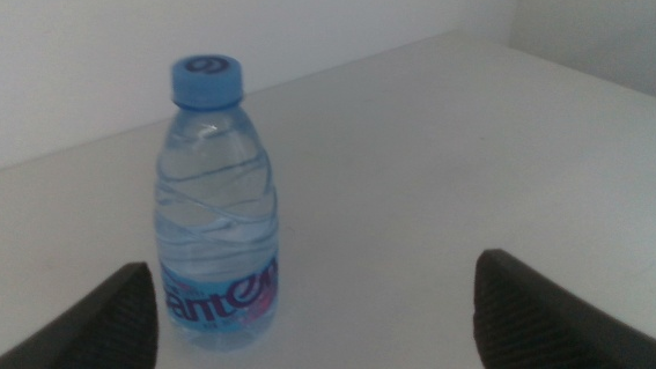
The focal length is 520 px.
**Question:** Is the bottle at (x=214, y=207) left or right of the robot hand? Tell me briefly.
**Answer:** With respect to the fingers, the bottle at (x=214, y=207) is located on the left.

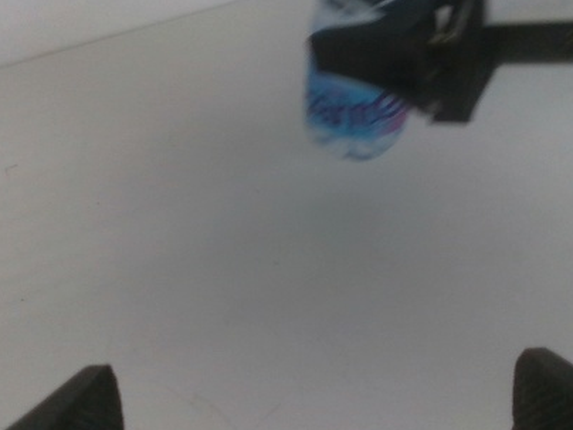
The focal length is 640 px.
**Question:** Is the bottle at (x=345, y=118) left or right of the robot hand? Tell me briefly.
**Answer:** With respect to the fingers, the bottle at (x=345, y=118) is located on the right.

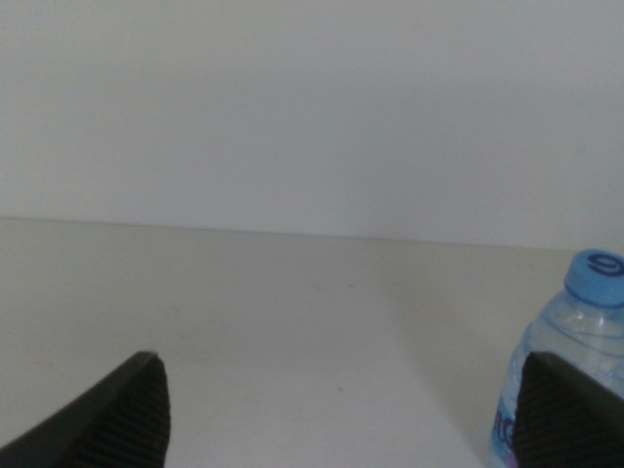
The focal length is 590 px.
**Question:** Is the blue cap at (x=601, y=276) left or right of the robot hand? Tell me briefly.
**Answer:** With respect to the fingers, the blue cap at (x=601, y=276) is located on the right.

